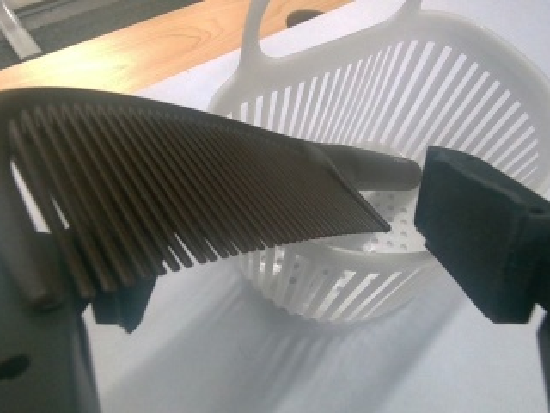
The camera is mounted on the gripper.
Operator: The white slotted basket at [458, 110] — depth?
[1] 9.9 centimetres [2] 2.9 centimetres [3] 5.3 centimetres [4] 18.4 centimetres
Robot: 4
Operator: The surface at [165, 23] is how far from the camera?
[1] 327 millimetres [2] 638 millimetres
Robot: 1
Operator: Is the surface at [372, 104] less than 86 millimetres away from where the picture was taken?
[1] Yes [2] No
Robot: 2
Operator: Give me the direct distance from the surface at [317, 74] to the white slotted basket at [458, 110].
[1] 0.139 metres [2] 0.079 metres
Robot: 2
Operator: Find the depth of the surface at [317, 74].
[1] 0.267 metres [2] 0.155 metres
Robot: 2
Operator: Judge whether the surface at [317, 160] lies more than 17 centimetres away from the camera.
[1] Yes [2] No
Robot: 2
